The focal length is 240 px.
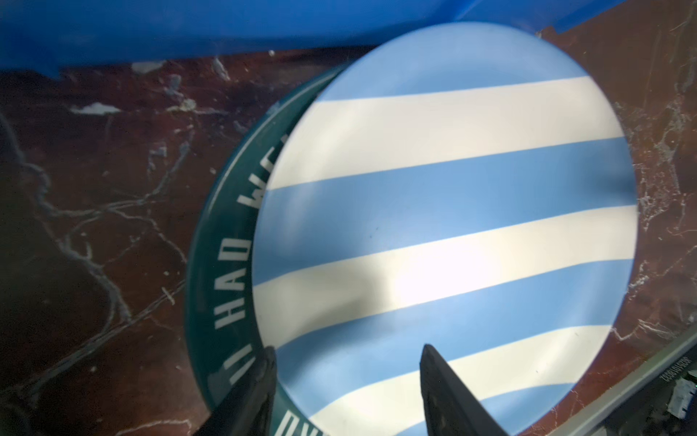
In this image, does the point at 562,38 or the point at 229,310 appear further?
the point at 562,38

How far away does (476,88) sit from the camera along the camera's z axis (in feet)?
0.361

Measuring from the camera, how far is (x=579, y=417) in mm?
217

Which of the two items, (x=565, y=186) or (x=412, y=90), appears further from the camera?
(x=565, y=186)

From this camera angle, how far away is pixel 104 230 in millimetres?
105

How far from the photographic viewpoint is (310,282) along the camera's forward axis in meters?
0.108

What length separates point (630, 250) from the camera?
0.454 feet

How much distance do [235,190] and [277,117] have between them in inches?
1.21

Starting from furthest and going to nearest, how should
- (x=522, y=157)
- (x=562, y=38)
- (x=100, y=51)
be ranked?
(x=562, y=38) > (x=522, y=157) > (x=100, y=51)

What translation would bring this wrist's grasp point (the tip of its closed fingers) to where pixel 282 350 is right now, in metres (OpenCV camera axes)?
(-0.028, 0.004, 0.014)

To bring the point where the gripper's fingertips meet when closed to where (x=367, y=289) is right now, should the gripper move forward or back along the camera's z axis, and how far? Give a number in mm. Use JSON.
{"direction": "forward", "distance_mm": 22}

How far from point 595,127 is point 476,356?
12.7 cm

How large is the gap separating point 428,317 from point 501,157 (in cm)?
8.3

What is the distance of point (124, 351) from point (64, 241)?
52 mm

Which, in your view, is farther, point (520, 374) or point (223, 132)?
point (520, 374)

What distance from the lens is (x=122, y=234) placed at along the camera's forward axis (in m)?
0.107

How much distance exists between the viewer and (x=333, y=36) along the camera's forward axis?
0.116m

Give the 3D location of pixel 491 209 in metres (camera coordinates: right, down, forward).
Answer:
(0.072, -0.004, 0.123)

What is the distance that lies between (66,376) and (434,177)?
18.3 centimetres

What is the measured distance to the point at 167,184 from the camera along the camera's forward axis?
110 millimetres

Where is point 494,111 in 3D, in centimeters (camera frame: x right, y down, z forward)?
(6.9, -4.6, 11.4)

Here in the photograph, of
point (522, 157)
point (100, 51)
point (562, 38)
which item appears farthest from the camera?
point (562, 38)

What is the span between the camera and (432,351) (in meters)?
0.087

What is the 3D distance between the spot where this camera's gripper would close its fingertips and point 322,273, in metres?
0.033

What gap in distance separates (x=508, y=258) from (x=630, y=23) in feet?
0.707

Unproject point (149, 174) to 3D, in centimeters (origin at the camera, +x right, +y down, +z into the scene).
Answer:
(-8.8, -1.8, 10.8)

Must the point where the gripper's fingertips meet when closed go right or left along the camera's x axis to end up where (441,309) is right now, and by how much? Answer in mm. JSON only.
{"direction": "right", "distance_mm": 49}
